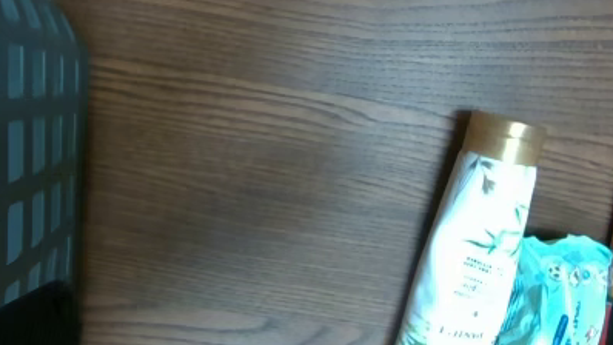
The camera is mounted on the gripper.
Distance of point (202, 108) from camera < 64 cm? yes
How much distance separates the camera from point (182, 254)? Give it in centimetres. 35 cm
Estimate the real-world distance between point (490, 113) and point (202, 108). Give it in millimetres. 197 mm
